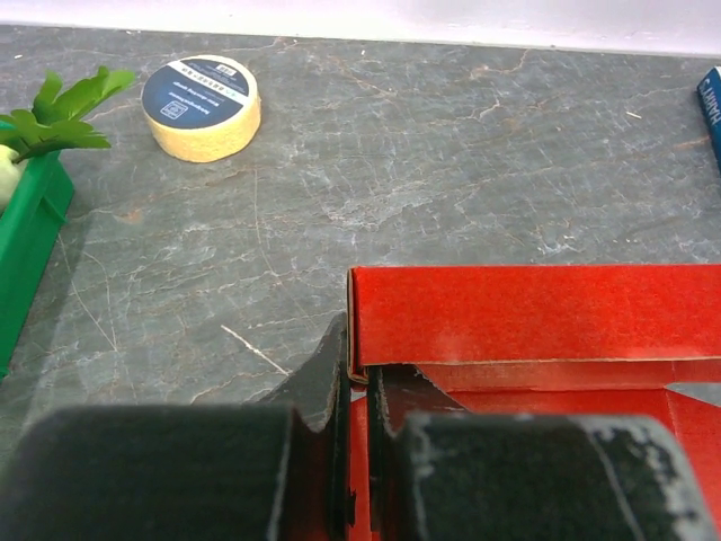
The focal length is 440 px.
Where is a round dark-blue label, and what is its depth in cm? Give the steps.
Position in the image: (194, 92)
Opposite edges: (142, 94), (248, 94)
Size in pixels = 248 - 142 = 106 px
Actual size ~ 9.3 cm
Distance from the camera = focal length * actual size / size in pixels = 440 * 9.3 / 106 = 38.6 cm
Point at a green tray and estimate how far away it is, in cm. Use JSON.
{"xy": [34, 216], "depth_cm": 31.5}
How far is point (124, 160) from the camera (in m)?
0.403
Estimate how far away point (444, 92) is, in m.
0.490
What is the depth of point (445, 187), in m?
0.419
